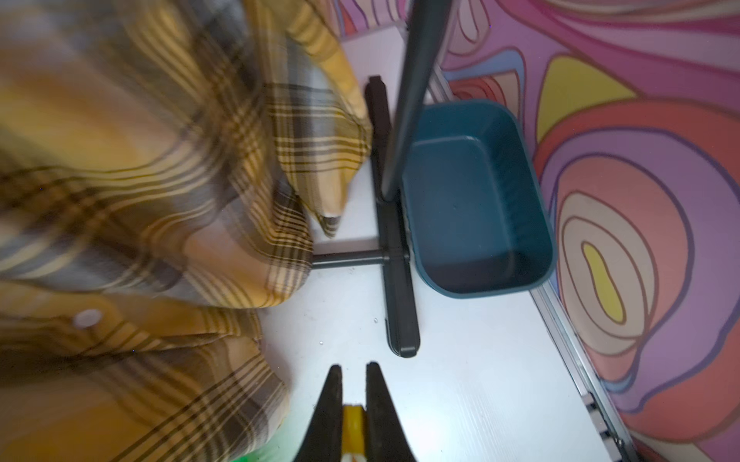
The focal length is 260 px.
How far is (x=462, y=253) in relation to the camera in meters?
0.369

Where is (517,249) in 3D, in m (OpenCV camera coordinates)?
(0.224, 0.024, 0.361)

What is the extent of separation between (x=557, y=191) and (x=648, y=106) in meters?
0.130

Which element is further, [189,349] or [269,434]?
[269,434]

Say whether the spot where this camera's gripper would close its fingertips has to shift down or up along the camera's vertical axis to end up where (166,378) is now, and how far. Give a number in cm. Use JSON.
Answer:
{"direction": "down", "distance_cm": 5.8}

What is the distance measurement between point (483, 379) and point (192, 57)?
42.3 centimetres

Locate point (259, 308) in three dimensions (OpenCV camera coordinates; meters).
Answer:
(-0.135, 0.100, 0.357)

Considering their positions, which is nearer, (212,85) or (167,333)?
(212,85)

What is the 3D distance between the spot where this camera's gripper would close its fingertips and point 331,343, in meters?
0.268

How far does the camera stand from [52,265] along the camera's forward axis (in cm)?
13.6

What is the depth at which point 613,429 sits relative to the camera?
0.322 metres

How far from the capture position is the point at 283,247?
33.8cm

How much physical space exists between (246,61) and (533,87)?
0.330 m

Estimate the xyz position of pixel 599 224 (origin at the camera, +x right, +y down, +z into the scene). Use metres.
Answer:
(0.273, -0.007, 0.292)

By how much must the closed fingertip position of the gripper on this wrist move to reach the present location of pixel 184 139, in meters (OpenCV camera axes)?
(-0.116, -0.107, 0.076)

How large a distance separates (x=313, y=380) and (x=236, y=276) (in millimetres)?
169

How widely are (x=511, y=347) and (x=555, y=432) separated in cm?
9.8

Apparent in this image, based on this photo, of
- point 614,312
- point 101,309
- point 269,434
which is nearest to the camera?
point 101,309

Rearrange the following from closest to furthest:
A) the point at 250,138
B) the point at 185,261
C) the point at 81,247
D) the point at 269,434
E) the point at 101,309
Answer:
the point at 81,247, the point at 101,309, the point at 185,261, the point at 250,138, the point at 269,434

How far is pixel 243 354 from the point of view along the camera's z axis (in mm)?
284

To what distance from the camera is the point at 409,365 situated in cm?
33.7

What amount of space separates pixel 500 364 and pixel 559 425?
0.292 feet

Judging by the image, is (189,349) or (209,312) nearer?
(189,349)

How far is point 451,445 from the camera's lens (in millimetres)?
313

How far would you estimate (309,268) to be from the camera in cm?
33.8

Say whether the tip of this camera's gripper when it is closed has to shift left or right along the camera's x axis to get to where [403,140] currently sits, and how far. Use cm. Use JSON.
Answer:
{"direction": "right", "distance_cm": 4.0}

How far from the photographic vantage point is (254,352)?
0.990 ft
